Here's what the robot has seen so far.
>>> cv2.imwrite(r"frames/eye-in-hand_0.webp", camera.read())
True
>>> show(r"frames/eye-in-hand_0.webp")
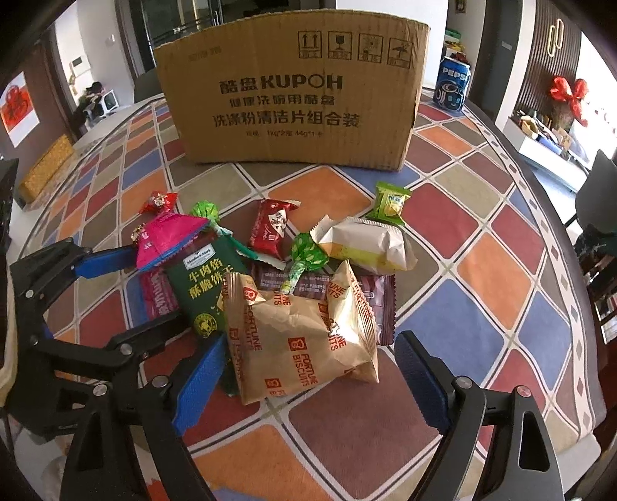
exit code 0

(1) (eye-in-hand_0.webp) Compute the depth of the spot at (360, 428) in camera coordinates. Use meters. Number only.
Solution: 0.10
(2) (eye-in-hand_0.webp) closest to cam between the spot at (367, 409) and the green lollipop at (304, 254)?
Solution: spot at (367, 409)
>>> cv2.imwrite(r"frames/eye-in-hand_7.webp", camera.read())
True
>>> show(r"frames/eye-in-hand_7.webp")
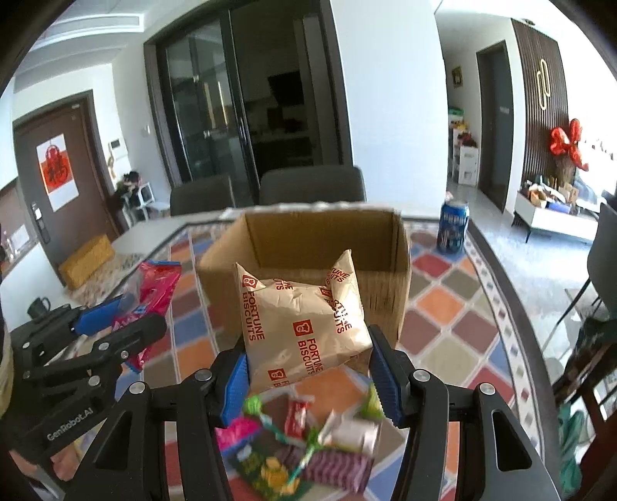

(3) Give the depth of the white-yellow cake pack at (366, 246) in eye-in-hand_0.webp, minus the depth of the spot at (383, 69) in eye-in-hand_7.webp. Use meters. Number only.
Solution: -0.81
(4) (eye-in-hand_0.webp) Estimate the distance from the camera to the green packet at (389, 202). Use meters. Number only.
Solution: 0.17
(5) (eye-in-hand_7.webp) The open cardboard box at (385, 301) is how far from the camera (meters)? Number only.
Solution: 0.21
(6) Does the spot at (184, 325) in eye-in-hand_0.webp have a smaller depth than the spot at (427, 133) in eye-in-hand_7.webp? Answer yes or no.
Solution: yes
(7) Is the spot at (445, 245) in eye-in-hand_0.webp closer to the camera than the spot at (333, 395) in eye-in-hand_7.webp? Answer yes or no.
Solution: yes
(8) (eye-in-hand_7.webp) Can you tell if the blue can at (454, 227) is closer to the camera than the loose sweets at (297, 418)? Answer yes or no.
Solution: no
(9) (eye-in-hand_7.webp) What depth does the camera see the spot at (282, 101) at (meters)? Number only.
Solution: 2.58
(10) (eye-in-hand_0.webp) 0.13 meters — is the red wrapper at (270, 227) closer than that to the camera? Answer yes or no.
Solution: no
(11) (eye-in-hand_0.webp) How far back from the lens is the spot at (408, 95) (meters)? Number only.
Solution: 0.14
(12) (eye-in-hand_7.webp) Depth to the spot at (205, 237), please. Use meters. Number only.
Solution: 0.68
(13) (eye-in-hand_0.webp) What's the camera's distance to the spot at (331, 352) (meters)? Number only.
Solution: 0.09
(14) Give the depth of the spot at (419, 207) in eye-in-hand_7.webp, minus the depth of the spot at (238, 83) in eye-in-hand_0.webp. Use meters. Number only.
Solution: 0.51
